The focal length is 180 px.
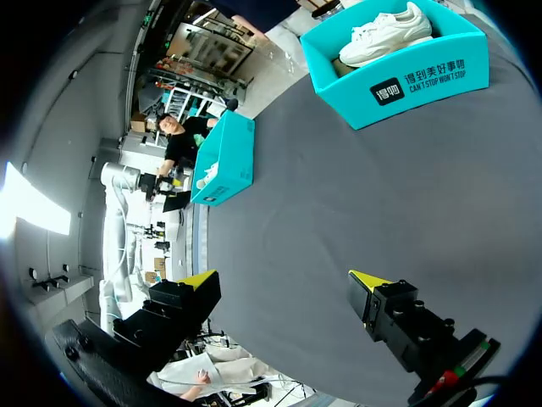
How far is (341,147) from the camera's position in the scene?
0.367m

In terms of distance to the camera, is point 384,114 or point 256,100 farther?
point 256,100

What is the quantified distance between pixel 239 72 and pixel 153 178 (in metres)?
4.692

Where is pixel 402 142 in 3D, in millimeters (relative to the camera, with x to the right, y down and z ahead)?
(221, -125, 262)

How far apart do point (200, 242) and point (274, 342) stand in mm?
804

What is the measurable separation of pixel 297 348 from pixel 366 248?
0.329 meters

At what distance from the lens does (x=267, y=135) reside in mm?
606

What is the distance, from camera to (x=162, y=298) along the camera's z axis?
62 millimetres

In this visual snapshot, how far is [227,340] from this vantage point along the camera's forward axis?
158.4 centimetres

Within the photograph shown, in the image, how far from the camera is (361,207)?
0.319 meters

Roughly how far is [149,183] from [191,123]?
117.3 centimetres

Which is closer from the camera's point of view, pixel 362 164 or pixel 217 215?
pixel 362 164

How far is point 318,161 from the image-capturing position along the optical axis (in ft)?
1.357

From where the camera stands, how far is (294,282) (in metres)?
0.418

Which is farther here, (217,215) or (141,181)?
(217,215)

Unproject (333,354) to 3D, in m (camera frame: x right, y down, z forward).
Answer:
(0.111, 0.331, 0.292)

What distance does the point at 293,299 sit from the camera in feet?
1.345

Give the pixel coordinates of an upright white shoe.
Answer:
(384, 30)
